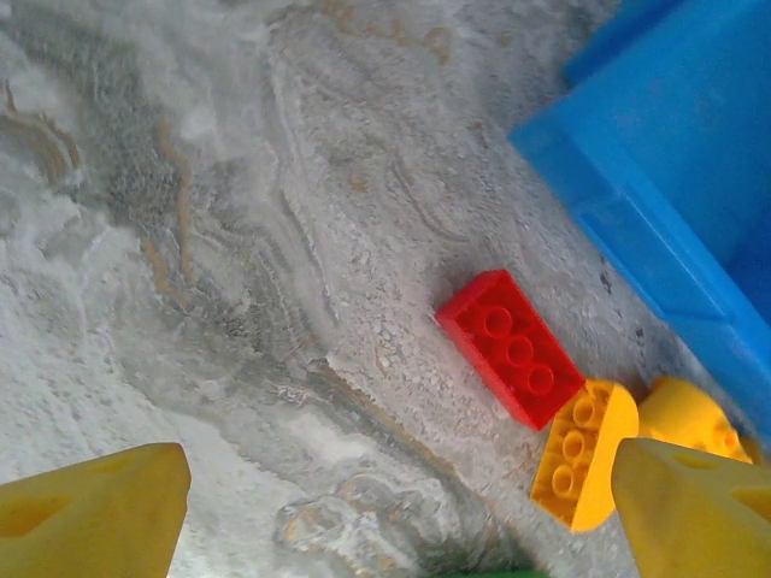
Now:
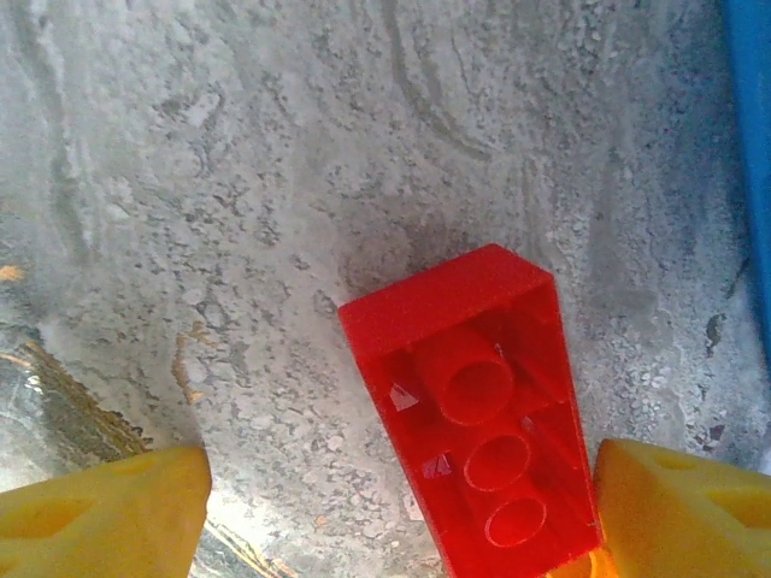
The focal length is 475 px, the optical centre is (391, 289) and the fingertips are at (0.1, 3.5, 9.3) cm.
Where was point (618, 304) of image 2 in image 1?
[551, 281]
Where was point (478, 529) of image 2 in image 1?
[525, 388]
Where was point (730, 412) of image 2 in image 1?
[640, 319]
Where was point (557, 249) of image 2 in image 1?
[511, 267]
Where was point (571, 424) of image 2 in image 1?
[548, 334]
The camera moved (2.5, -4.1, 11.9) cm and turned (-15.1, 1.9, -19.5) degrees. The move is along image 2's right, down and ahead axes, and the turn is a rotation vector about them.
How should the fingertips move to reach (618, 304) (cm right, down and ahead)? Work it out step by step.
Same point in image 1: (551, 281)
Lens distortion: small
Corrected for the turn = (551, 281) rotated by (15.1, -1.9, 19.5) degrees = (552, 209)
Disparity in y = 209 - 304 = -95 px
Pixels from centre = 209 - 289 = -80 px
Depth = (focal length * move down - pixels from centre * move ahead) / disparity = (475 * (-4.1) - (-80) * 11.9) / (-95) = (-1947.5 - (-952)) / (-95) = -995.5 / (-95) = 10.5 cm
Right of the camera = (x - centre x) * depth / focal length = (618 - 391) * 10.5 / 475 = 5.0 cm
Down from the camera = (y - centre y) * depth / focal length = (304 - 289) * 10.5 / 475 = 0.3 cm
Offset = (right, down, depth) - fingertips = (5.0, 0.3, 10.5) - (0.1, 3.5, 9.3) = (4.9, -3.2, 1.2) cm
Is that point where the fingertips would close? no
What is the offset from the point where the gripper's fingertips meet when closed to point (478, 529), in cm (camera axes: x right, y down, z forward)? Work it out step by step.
Same point in image 1: (525, 388)
Lens distortion: small
Corrected for the turn = (525, 388) rotated by (15.1, -1.9, 19.5) degrees = (486, 298)
Disparity in y = 298 - 529 = -231 px
Pixels from centre = 298 - 289 = 9 px
Depth = (focal length * move down - pixels from centre * move ahead) / disparity = (475 * (-4.1) - 9 * 11.9) / (-231) = (-1947.5 - 107.1) / (-231) = -2054.6 / (-231) = 8.9 cm
Right of the camera = (x - centre x) * depth / focal length = (478 - 391) * 8.9 / 475 = 1.6 cm
Down from the camera = (y - centre y) * depth / focal length = (529 - 289) * 8.9 / 475 = 4.5 cm
Offset = (right, down, depth) - fingertips = (1.6, 4.5, 8.9) - (0.1, 3.5, 9.3) = (1.5, 1.0, -0.4) cm
Is that point where the fingertips would close? yes
